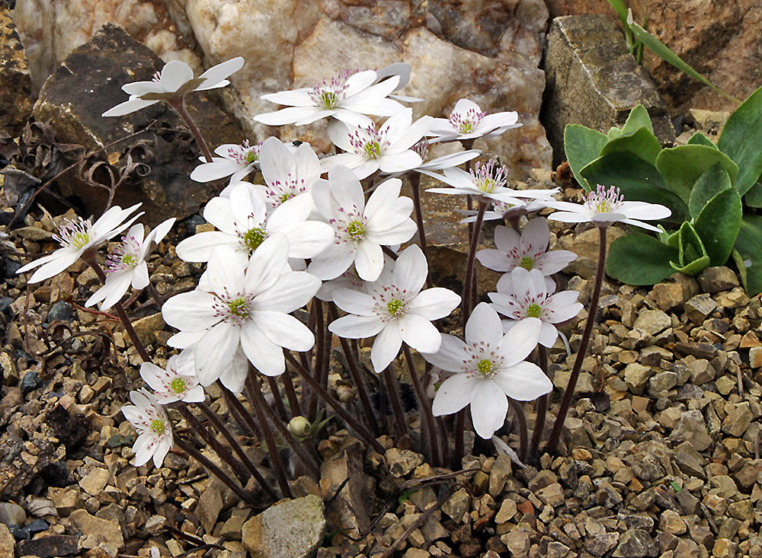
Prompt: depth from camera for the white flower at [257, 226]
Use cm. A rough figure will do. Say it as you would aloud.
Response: Twenty-four centimetres

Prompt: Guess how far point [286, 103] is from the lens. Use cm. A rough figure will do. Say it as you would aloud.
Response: Twenty-seven centimetres

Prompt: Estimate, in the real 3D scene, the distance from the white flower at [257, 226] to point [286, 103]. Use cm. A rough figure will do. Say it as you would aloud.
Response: Four centimetres

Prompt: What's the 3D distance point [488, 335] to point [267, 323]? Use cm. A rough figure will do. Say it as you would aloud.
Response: Five centimetres

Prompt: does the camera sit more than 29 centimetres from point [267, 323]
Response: No

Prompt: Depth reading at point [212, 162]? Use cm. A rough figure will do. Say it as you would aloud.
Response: Twenty-seven centimetres

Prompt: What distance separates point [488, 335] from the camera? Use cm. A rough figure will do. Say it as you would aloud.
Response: Twenty-four centimetres

